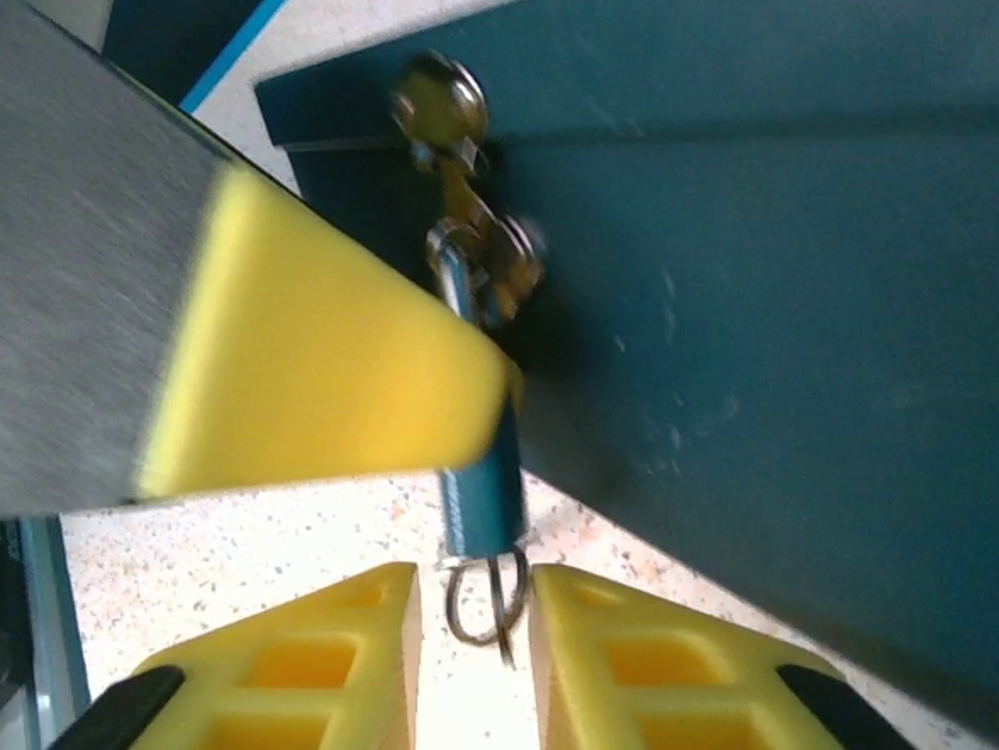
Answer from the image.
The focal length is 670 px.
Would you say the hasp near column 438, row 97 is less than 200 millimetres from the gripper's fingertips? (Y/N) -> Y
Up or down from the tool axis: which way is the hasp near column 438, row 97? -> up
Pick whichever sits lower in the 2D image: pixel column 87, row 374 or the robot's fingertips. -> the robot's fingertips
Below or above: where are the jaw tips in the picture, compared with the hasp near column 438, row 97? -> below
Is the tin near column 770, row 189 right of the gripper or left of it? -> right
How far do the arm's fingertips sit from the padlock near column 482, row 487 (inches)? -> 0.8 inches
